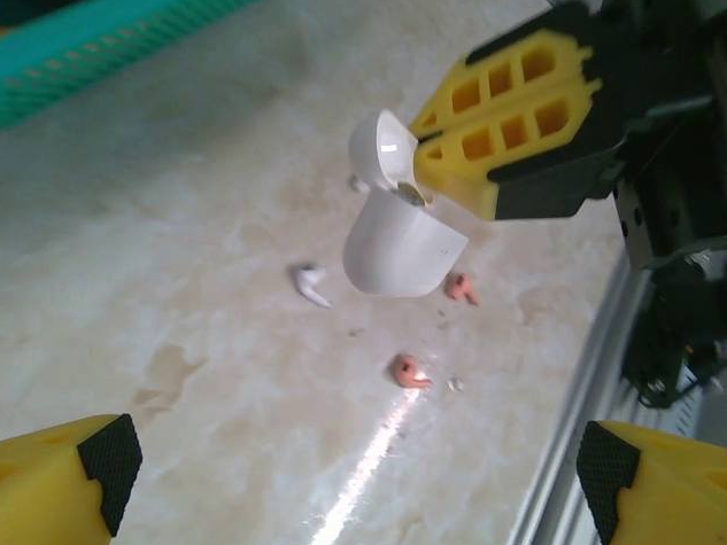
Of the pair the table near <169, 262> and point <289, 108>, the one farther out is point <289, 108>.
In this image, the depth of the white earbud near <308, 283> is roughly 31.1 cm.
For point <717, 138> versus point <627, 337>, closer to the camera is point <717, 138>.
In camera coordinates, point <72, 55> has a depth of 22.8 cm.
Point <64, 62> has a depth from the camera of 22.8 cm.
